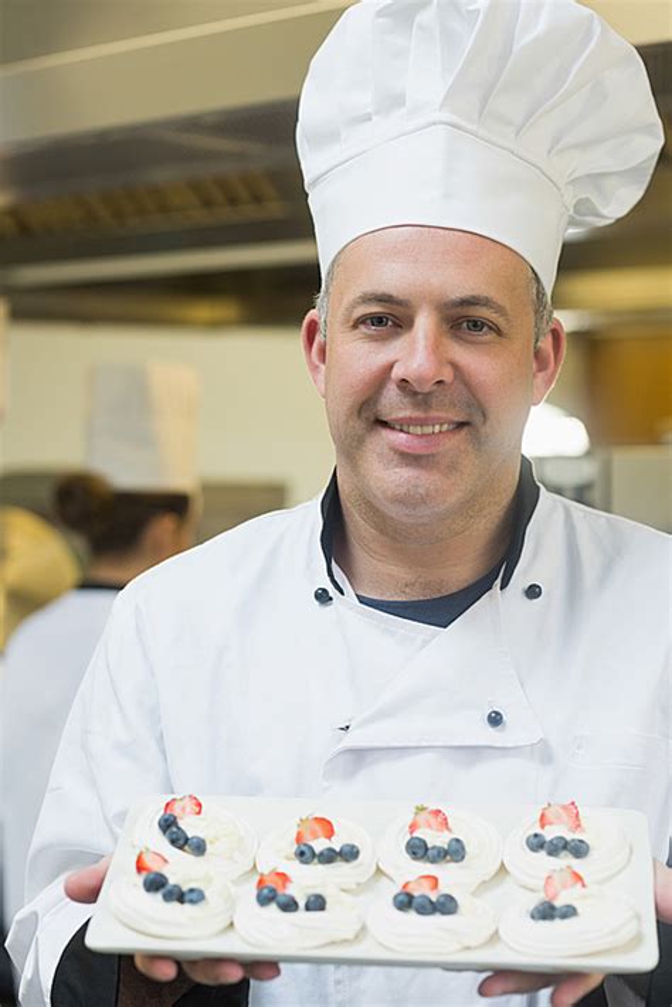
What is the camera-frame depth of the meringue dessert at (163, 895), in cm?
149.9
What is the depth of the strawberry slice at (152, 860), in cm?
153.8
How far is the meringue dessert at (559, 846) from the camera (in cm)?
154.8
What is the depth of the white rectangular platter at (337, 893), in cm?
148.9
